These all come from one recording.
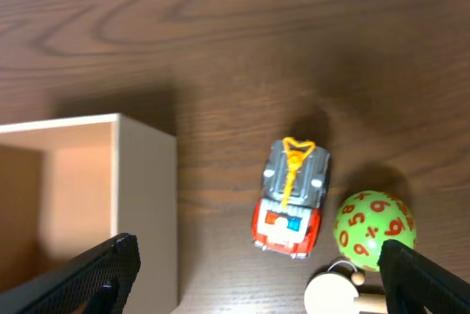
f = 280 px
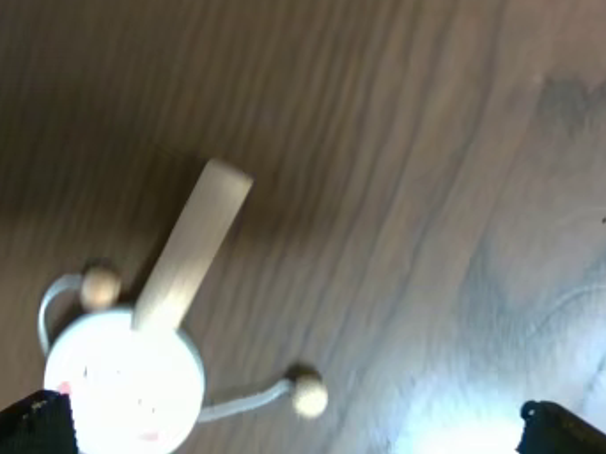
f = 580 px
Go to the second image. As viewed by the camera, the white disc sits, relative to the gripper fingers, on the left.
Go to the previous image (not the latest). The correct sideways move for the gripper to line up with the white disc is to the right.
